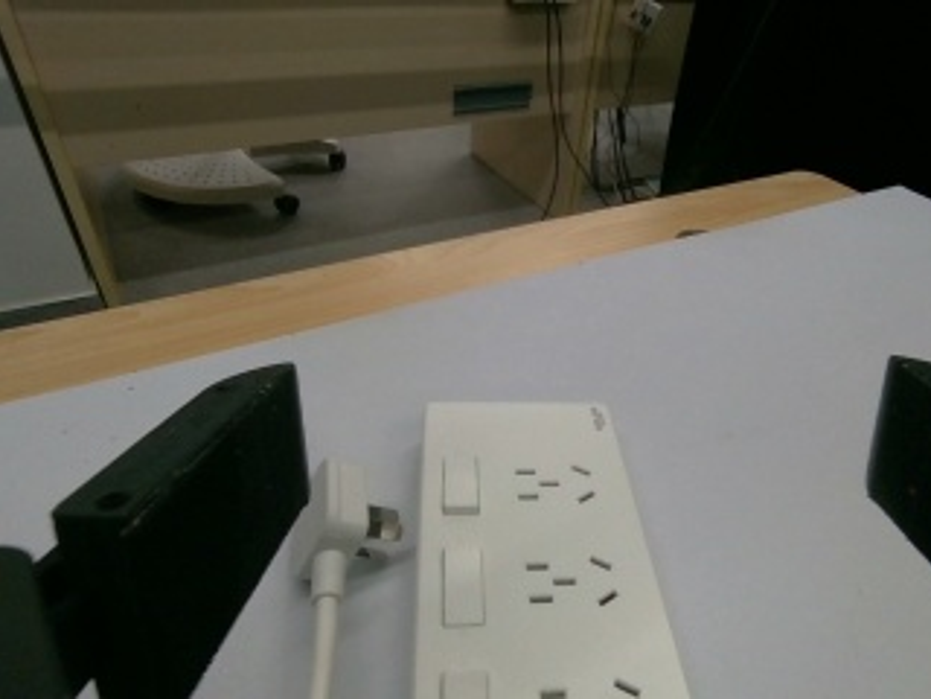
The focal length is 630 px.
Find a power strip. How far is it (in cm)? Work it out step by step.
Location: (545, 560)
Endpoints: (417, 550), (647, 550)
Size in pixels = 647 − 417 = 230 px
Real size ≈ 8.5 cm
Distance from the camera = focal length × real size / size in pixels = 630 × 8.5 / 230 = 23.3 cm
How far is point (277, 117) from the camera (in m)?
1.264
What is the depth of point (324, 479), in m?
0.235
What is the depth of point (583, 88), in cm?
156.7
